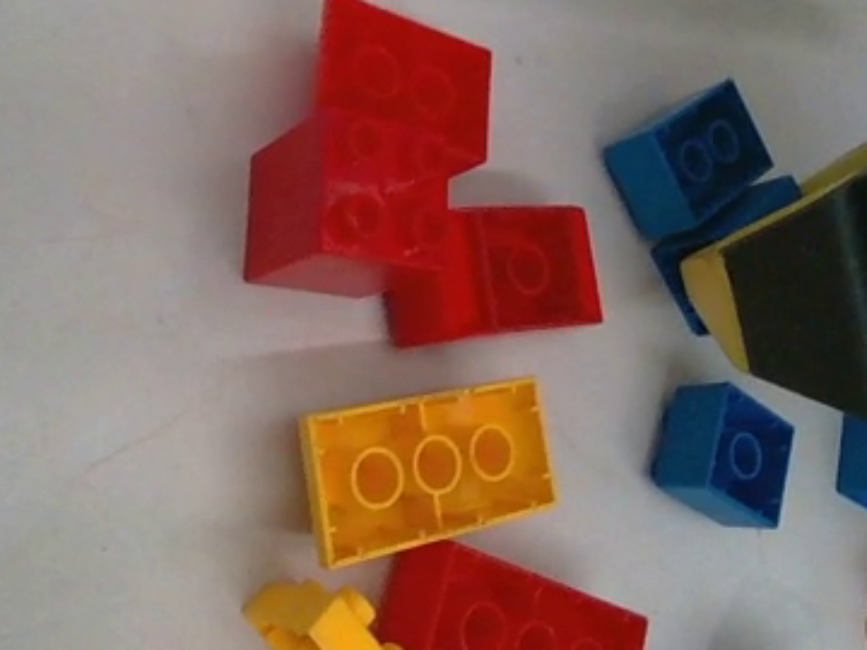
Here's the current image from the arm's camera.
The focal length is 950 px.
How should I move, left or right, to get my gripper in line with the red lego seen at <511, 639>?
Right for the red lego seen at <511, 639>.
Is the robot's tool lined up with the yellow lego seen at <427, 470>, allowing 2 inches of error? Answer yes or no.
no
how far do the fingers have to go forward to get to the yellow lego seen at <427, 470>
100 millimeters more.
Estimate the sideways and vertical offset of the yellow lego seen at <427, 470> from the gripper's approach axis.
Move 8 millimeters to the right and 67 millimeters down.
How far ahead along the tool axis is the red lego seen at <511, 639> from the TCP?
84 millimeters from the fingertips.
